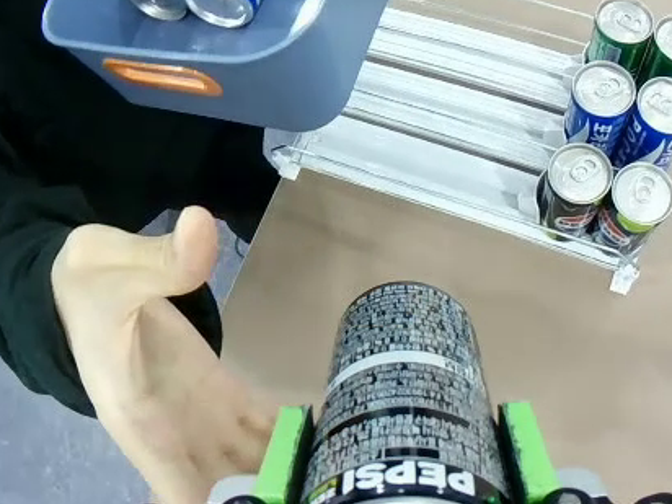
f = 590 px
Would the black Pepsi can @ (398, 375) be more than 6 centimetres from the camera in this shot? Yes
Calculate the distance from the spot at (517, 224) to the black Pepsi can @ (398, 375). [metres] 0.444
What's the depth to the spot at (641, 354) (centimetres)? 49.3
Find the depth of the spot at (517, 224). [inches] 21.5
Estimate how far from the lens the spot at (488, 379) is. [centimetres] 52.8
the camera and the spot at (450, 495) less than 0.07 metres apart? No
